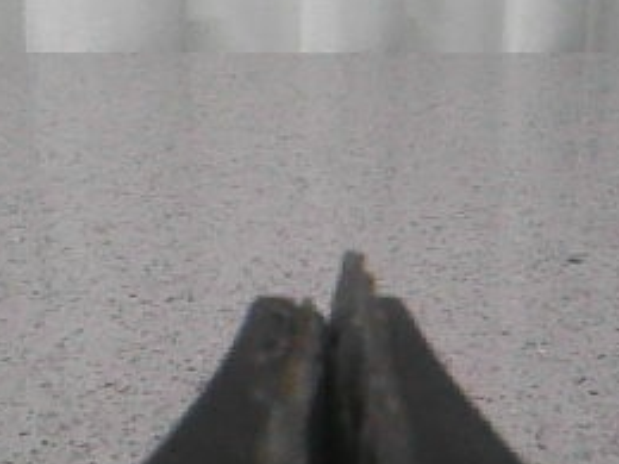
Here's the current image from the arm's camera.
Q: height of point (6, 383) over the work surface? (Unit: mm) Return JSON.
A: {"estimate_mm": 0}
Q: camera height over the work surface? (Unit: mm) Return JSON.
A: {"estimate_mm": 172}
